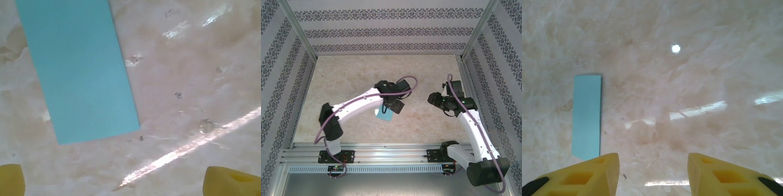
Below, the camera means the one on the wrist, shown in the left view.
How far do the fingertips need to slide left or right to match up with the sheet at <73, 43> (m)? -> About 0.042 metres to the left.
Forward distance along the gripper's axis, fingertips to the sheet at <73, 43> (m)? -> That'd be 0.172 metres.
